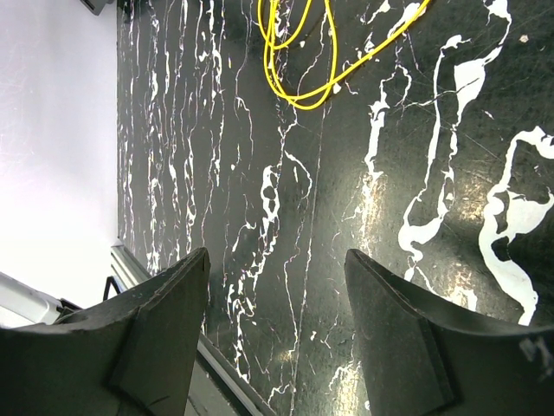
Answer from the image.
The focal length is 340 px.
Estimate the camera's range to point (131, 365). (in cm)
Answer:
I'd estimate 7.0 cm.
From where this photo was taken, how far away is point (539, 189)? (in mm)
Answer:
Point (539, 189) sits about 129 mm away.
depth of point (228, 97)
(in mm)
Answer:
315 mm from the camera.
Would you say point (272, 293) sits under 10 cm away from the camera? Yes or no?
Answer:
No
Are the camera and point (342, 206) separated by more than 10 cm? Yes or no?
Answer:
Yes
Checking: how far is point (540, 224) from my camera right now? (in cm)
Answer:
About 12.9 cm from the camera.
